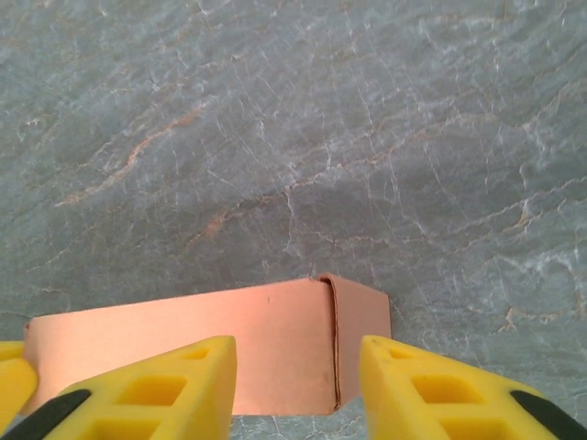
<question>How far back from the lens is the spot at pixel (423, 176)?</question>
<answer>0.213 m</answer>
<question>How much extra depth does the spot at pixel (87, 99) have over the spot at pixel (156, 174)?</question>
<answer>0.061 m</answer>
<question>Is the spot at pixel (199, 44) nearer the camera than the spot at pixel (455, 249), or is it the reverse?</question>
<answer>The spot at pixel (455, 249)</answer>
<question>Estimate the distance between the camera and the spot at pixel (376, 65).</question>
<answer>0.242 m</answer>
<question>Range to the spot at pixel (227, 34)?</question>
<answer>0.303 m</answer>
